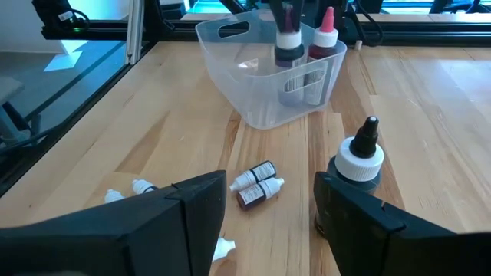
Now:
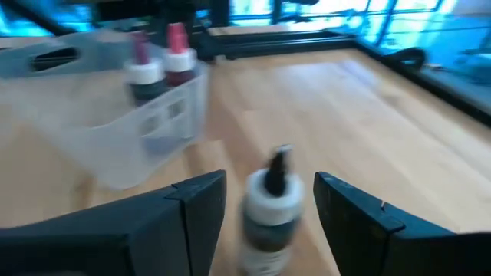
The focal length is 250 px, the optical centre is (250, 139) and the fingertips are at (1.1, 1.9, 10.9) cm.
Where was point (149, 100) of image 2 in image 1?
[289, 67]
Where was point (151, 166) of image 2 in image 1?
[281, 120]
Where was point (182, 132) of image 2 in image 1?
[311, 99]
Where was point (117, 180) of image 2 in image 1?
[255, 122]
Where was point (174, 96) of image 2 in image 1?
[312, 67]
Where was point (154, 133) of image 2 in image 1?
[290, 93]
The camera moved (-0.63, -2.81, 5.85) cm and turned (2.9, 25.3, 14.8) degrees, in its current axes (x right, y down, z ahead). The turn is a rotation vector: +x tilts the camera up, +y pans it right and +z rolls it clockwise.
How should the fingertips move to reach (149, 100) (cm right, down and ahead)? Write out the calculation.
Same point in image 1: (289, 67)
Lens distortion: small, but the shift is too small to rely on once the turn is undone
Depth by eye ≈ 21.9 cm
Right of the camera = (x - centre x) · depth / focal length = (149 - 250) · 21.9 / 250 = -8.8 cm
Down from the camera = (y - centre y) · depth / focal length = (100 - 139) · 21.9 / 250 = -3.4 cm
Offset = (right, down, depth) - fingertips = (-8.8, -3.4, 21.9) - (1.1, 1.9, 10.9) = (-9.9, -5.3, 11.0) cm
Would the fingertips close on that exact spot? no
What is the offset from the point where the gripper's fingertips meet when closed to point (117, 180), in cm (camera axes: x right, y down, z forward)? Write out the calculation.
Same point in image 1: (255, 122)
Lens distortion: small
With the camera's turn undone = (255, 122) rotated by (-2.9, -25.3, -14.8) degrees = (136, 148)
Disparity in y = 148 - 180 = -32 px
Pixels from centre = 148 - 139 = 9 px
Depth = (focal length · move down - pixels from centre · move ahead) / disparity = (250 · (-2.81) - 9 · 5.85) / (-32) = (-702.5 - 52.65) / (-32) = -755.15 / (-32) = 23.6 cm
Right of the camera = (x - centre x) · depth / focal length = (117 - 250) · 23.6 / 250 = -12.6 cm
Down from the camera = (y - centre y) · depth / focal length = (180 - 139) · 23.6 / 250 = 3.9 cm
Offset = (right, down, depth) - fingertips = (-12.6, 3.9, 23.6) - (1.1, 1.9, 10.9) = (-13.7, 2.0, 12.7) cm
Would the fingertips close on that exact spot? no
